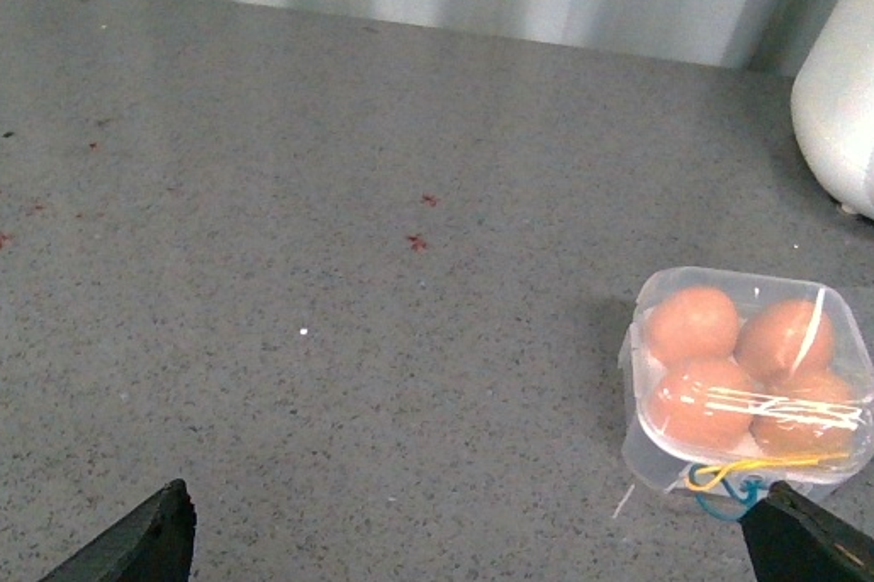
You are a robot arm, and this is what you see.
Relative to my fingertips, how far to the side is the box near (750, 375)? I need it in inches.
5.5 in right

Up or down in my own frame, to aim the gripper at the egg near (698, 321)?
down

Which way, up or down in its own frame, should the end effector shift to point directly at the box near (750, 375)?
down

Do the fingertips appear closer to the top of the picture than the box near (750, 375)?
no

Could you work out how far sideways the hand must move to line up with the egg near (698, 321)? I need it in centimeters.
12.4 cm right

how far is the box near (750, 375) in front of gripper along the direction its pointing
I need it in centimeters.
17.3 cm

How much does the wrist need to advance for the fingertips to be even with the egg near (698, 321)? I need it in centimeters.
20.0 cm

